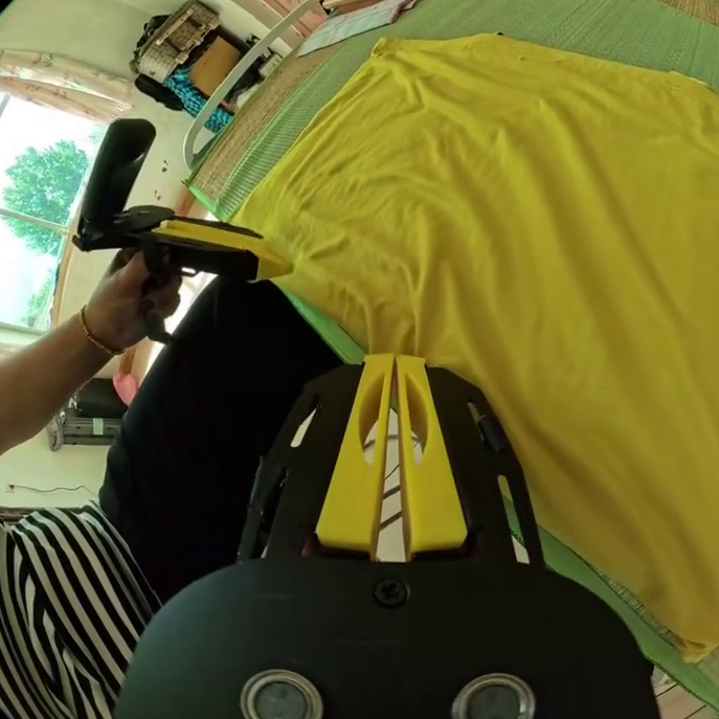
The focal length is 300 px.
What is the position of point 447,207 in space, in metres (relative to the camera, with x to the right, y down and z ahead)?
(0.084, -0.152, 0.266)

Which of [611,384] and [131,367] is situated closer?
[611,384]

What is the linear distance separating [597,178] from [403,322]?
230 millimetres

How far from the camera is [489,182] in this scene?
0.801 ft

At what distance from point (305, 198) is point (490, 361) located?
330 mm

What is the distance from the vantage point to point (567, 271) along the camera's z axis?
192mm

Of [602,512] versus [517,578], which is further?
[602,512]

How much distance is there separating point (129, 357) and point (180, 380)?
4.023 m

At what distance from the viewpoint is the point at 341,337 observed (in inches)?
12.40

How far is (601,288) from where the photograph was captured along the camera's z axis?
175mm

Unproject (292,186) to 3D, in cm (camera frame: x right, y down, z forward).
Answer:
(-10.6, -25.6, 40.0)

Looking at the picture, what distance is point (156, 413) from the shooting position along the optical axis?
35.9 cm

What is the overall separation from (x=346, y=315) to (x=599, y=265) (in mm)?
238

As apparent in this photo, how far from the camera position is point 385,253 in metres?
0.295

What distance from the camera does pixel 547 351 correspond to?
195mm

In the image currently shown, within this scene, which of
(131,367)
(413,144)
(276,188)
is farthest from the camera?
(131,367)

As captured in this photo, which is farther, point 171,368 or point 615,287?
point 171,368

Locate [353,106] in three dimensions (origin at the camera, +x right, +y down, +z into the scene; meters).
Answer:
(-0.023, -0.413, 0.385)

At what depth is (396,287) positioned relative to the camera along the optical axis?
0.279 m

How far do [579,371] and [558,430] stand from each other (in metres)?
0.047

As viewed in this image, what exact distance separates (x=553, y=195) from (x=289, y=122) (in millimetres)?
606

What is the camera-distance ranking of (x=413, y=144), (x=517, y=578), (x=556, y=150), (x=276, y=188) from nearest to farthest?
(x=517, y=578) < (x=556, y=150) < (x=413, y=144) < (x=276, y=188)

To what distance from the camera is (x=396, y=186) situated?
1.010 feet
